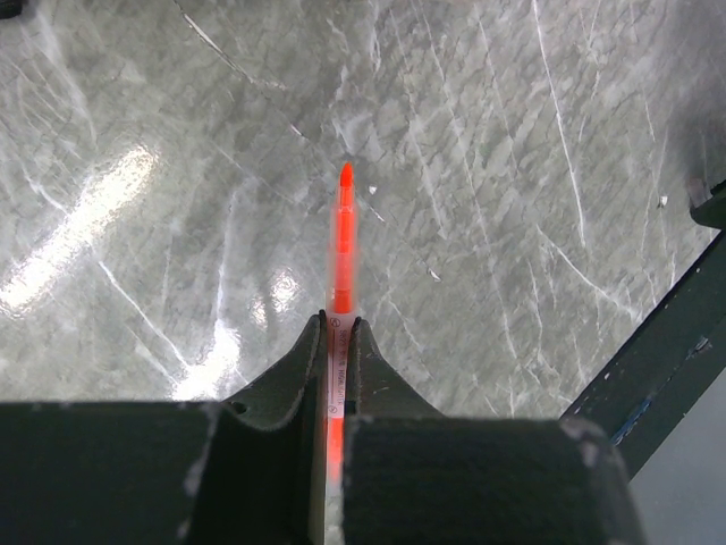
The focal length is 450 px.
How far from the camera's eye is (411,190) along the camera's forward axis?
27.4 cm

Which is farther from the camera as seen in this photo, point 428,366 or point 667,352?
point 667,352

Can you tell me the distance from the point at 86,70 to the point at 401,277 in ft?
0.653

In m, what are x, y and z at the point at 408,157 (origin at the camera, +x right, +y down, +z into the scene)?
(0.029, -0.071, 0.268)

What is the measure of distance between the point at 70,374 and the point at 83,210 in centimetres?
8.8

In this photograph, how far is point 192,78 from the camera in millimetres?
220

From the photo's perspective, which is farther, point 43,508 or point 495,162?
point 495,162

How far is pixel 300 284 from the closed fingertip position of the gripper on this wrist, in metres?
0.121

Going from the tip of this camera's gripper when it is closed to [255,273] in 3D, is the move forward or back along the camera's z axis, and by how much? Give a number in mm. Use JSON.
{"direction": "forward", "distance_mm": 106}

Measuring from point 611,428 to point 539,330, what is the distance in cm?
13.9

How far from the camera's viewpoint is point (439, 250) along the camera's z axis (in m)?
0.291

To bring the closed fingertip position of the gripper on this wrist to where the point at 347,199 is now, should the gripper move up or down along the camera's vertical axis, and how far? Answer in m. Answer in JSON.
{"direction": "up", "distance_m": 0.038}

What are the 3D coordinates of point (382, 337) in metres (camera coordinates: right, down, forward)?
(0.014, 0.041, 0.293)

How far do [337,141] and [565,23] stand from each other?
6.66 inches

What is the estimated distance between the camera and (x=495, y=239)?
0.303 m

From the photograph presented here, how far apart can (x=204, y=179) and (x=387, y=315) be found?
0.451ft

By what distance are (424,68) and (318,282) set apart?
0.459 feet

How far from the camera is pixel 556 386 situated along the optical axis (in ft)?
1.172

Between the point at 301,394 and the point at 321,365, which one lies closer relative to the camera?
the point at 301,394

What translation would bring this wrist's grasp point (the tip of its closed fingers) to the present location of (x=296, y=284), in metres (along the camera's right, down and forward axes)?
(-0.033, -0.012, 0.115)

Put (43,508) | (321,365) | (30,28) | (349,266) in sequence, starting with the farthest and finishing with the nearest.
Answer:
(30,28) > (349,266) > (321,365) > (43,508)

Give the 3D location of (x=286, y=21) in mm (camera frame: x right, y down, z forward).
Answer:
(-39, -131, 228)

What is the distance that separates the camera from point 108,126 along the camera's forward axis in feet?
0.700

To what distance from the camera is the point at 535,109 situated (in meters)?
0.288

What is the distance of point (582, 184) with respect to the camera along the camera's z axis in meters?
0.316

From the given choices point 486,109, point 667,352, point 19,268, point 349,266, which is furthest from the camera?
point 667,352

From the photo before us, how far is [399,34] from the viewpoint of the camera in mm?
248
